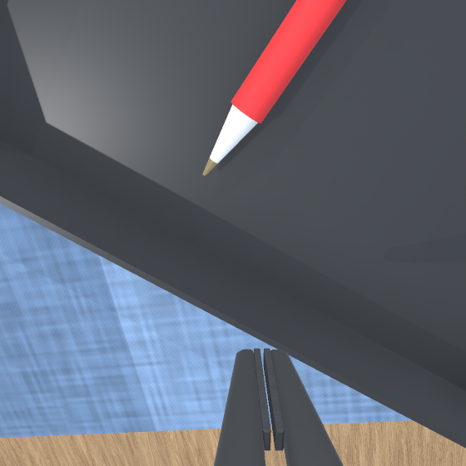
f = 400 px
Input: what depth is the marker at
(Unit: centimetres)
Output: 13.6
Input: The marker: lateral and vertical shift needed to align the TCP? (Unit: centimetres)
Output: right by 0.6 / up by 8.3
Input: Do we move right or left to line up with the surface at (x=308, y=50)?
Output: right
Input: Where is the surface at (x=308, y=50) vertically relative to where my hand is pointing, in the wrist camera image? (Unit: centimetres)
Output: up by 8.9
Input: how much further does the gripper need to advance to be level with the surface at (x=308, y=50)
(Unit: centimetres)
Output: 4.4
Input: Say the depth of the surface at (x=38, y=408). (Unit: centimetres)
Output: 23.2
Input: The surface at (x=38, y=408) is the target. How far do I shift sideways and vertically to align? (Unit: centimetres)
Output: left by 12.0 / down by 9.5
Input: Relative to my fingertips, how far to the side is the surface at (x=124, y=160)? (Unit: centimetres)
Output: left by 5.3
